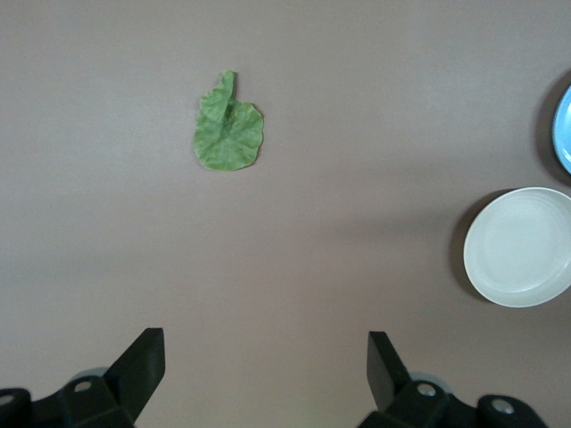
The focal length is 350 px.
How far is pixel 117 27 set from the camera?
500 millimetres

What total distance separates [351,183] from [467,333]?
335 millimetres

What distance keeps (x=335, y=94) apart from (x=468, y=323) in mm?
446

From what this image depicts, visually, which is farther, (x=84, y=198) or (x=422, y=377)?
(x=422, y=377)

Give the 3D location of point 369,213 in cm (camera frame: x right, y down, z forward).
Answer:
(13.0, -0.7, 55.4)

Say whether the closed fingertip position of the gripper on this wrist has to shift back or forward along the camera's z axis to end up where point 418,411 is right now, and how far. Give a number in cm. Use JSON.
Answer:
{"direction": "back", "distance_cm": 7.0}

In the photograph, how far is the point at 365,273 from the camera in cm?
57.5

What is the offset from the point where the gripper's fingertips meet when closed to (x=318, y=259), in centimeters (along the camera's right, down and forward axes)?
(6.1, 0.7, 40.6)

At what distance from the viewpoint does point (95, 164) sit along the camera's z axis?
0.541 meters

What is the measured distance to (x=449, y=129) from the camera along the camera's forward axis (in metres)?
0.527

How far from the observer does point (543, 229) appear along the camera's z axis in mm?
548

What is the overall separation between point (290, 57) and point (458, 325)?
1.702 ft

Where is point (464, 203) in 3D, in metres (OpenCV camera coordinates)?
(0.282, -0.023, 0.550)

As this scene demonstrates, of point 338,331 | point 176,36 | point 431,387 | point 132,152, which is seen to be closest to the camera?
point 431,387

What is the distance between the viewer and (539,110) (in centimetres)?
52.1

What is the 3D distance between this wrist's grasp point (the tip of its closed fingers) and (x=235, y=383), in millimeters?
519

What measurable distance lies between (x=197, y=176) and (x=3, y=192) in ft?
1.035

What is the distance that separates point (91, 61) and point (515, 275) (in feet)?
2.443

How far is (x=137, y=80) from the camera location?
515mm

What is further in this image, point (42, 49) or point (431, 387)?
point (42, 49)

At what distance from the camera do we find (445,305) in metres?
0.585

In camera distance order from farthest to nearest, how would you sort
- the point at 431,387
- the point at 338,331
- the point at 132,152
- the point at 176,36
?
the point at 338,331 → the point at 132,152 → the point at 176,36 → the point at 431,387

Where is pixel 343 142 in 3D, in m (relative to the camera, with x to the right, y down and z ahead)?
(0.086, -0.116, 0.532)

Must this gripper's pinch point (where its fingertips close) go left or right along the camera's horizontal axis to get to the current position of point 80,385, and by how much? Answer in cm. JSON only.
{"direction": "left", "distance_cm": 5.3}

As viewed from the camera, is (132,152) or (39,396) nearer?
(132,152)

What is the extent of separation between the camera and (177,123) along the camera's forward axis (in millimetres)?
528

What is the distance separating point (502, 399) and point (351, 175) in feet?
1.514
